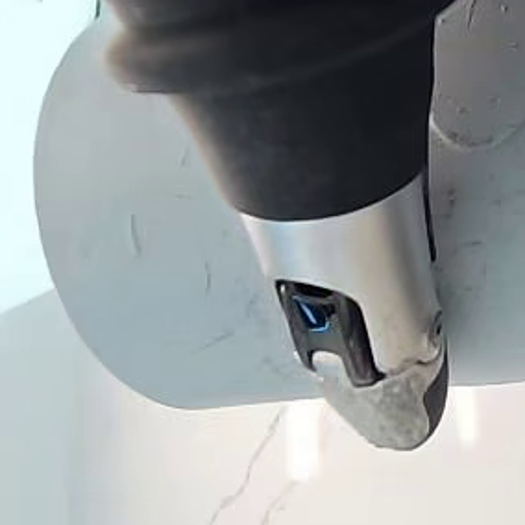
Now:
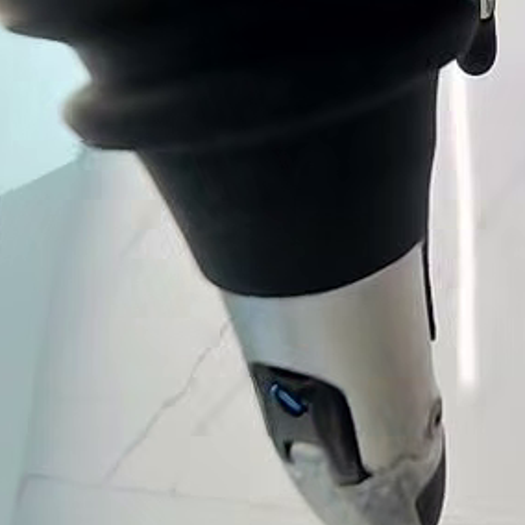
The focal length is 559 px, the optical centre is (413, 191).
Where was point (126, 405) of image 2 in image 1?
[180, 509]
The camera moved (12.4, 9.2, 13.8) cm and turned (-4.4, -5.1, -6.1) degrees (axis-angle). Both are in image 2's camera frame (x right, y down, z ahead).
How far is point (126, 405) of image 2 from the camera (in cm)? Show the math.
In image 1: (180, 509)
Lens distortion: small
Without the rotation = (180, 509) rotated by (4.4, 5.1, 6.1) degrees = (216, 423)
Shift in x = 216 - 126 = 90 px
Pixels from centre = 216 - 413 = -197 px
Depth = (focal length × move right - pixels from centre × move ahead) / shift = (559 × 12.4 - (-197) × 13.8) / 90 = (6931.6 - (-2718.6)) / 90 = 9650.2 / 90 = 107.2 cm
